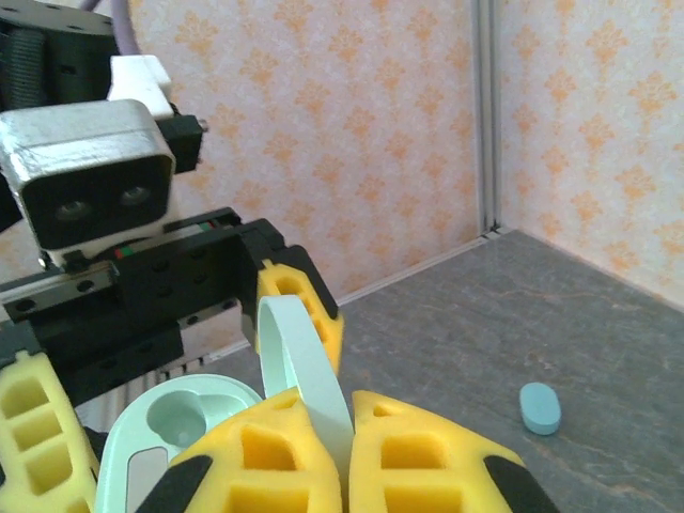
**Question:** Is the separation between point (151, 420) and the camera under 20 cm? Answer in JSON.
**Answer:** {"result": true}

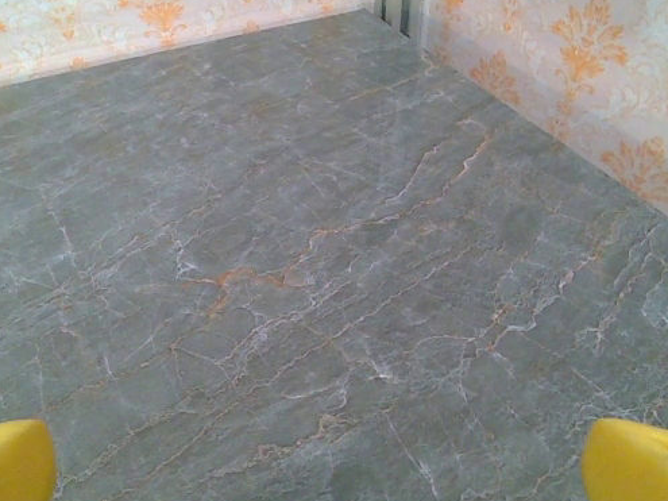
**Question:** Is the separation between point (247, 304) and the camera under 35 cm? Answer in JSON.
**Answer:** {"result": true}

